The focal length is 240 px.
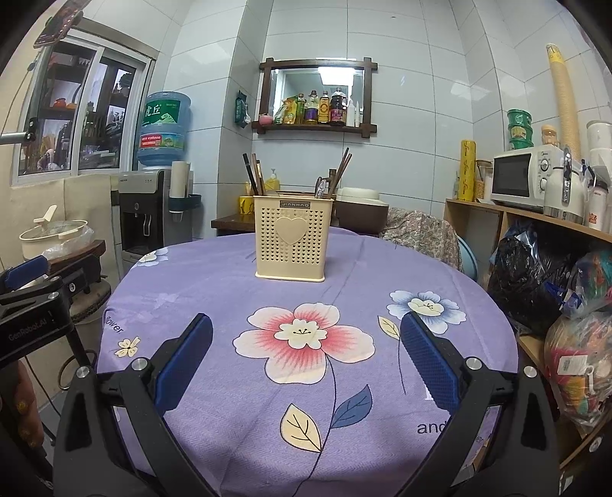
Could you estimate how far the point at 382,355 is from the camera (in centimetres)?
24.1

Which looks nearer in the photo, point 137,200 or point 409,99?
point 137,200

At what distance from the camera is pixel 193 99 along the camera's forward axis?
1.02 meters

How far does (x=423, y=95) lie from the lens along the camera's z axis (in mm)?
1155

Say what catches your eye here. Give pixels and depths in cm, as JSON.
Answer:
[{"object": "purple floral tablecloth", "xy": [237, 298], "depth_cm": 35.6}, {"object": "cream holder", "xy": [293, 245], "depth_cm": 42.7}]

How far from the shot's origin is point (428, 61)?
1068 millimetres

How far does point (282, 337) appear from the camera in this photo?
10.68 inches

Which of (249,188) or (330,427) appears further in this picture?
(249,188)

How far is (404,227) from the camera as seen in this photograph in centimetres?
96.2

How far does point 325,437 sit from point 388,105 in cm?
158.2

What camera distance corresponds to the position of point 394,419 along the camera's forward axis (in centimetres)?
15.2

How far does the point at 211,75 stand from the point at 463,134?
158.4 cm

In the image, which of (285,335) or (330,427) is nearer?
(330,427)

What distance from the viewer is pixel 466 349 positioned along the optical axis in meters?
0.23

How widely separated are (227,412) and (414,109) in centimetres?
163.3

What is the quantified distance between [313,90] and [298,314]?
139.5 cm

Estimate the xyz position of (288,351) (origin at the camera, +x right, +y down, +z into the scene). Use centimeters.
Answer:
(-1.9, 11.6, 24.6)

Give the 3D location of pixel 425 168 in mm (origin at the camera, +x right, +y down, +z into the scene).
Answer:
(740, -494, 1280)
